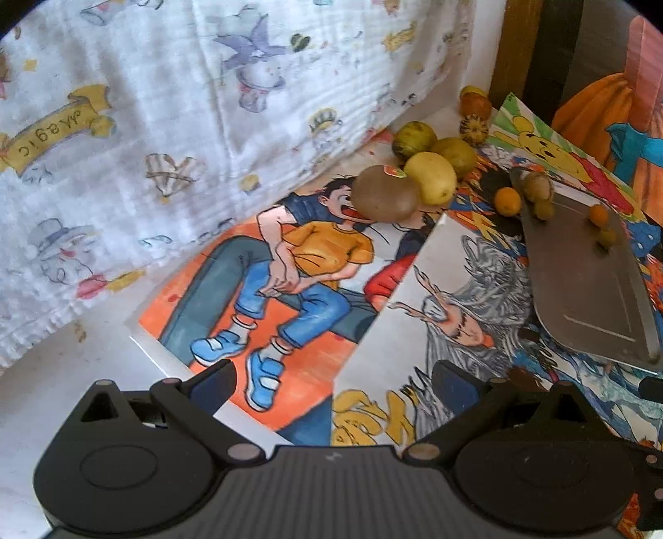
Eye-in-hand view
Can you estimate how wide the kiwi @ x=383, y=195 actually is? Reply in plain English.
It's about 2.3 in across.
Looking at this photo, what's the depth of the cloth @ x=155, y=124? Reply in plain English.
Around 4.8 in.
